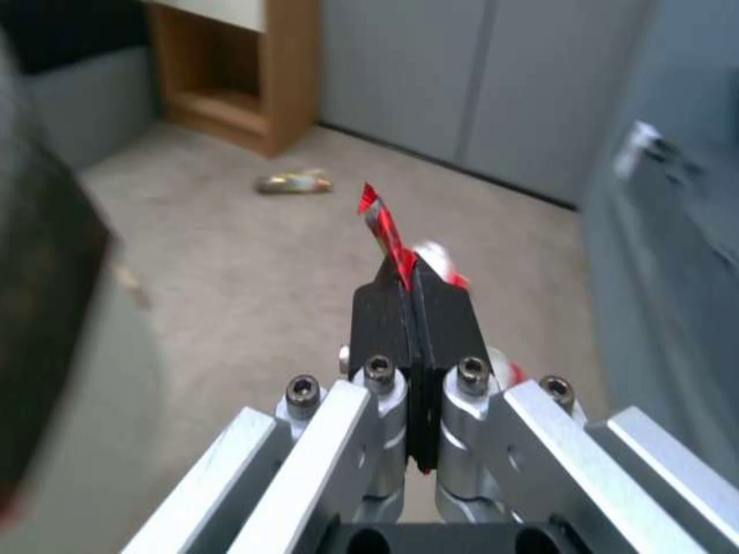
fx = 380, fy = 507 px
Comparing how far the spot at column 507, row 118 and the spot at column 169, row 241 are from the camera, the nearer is the spot at column 169, row 241.
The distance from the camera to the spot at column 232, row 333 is 70.1 centimeters.
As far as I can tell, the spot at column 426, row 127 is 126.1 centimeters from the camera.
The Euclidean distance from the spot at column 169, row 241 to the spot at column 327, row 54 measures 73.9 centimeters.
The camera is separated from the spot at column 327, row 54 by 129.1 centimeters.
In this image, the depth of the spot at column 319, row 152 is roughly 125.0 centimeters.
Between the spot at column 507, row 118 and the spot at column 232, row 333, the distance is 91.9 centimeters.
